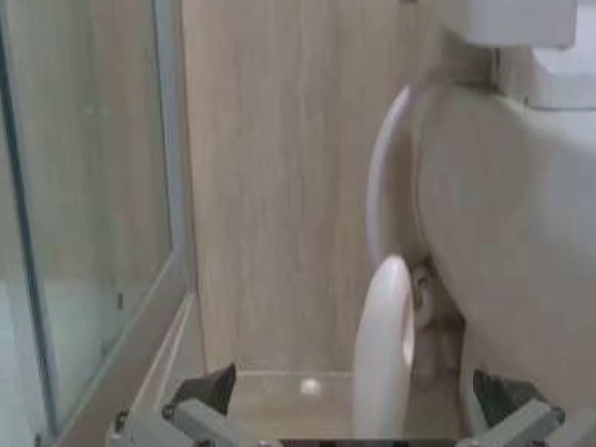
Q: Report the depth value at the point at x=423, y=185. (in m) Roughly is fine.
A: 0.63
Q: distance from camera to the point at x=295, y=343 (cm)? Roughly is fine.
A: 87
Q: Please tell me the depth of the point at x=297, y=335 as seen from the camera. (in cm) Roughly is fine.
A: 86
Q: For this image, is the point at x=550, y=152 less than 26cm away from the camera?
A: Nope
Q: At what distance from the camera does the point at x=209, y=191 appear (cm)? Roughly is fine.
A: 82
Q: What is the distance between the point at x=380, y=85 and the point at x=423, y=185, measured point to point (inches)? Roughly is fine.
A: 8
